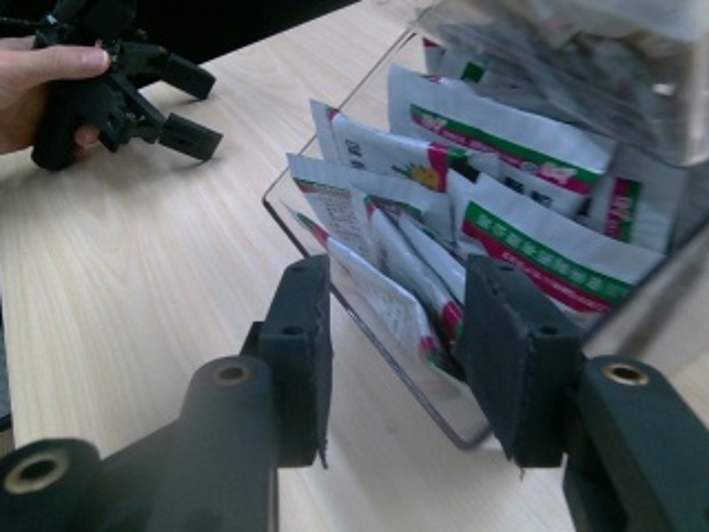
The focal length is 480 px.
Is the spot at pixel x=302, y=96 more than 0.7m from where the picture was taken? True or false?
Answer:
false
